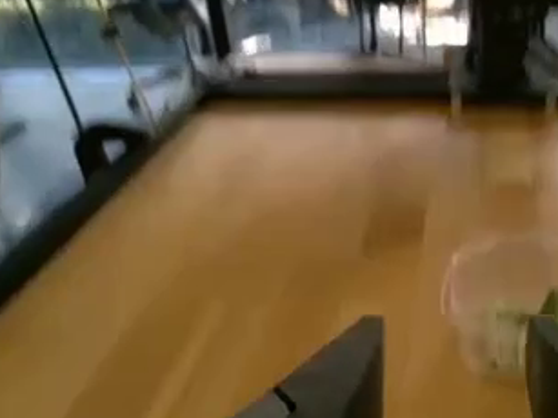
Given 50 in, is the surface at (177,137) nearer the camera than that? Yes
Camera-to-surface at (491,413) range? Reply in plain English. Roughly 11.9 in from the viewpoint.
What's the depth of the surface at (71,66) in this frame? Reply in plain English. Close to 132.3 in.
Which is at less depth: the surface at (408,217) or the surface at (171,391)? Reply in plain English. The surface at (171,391) is in front.
